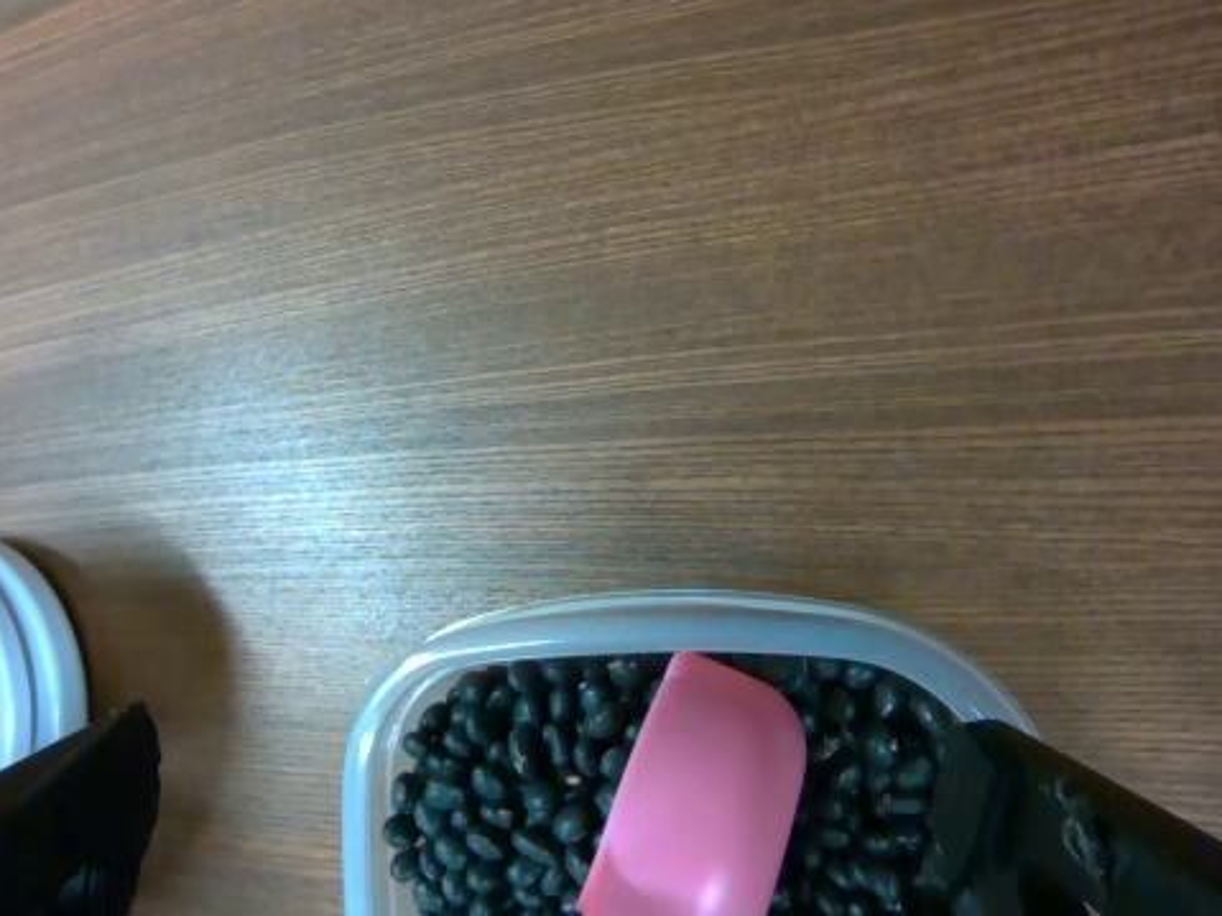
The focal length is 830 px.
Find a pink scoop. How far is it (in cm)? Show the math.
Pixel: (697, 835)
Endpoints: (622, 778), (786, 836)
Span in pixels = sqrt((786 - 622)^2 + (836 - 778)^2) = 174 px
Actual span ≈ 3.6 cm
Depth = focal length * actual span / span in pixels = 830 * 3.6 / 174 = 17.2 cm
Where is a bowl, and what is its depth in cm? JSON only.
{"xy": [651, 621], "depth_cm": 18.4}
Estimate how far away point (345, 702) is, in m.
0.29
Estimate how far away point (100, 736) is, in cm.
8.3
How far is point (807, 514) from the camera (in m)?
0.24
